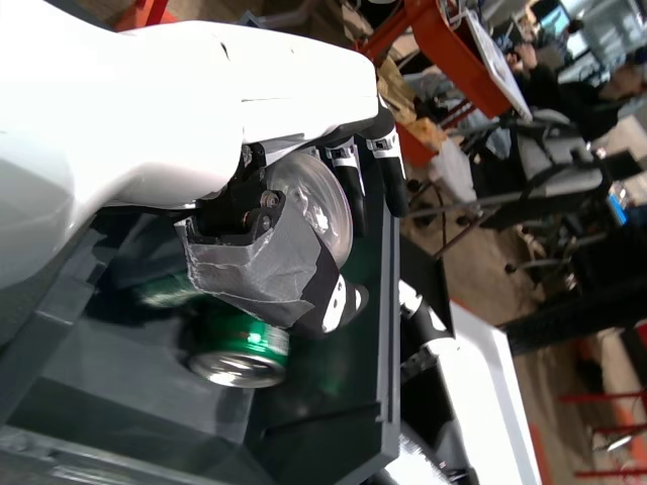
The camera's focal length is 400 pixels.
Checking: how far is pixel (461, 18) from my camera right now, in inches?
approximately 48.5 in
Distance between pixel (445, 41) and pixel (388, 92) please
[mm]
approximately 324 mm
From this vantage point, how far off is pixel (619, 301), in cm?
approximately 45.6 cm
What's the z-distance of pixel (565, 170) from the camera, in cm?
approximately 153.8 cm
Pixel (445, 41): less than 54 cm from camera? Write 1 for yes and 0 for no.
0
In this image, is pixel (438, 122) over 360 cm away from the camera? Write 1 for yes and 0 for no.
0
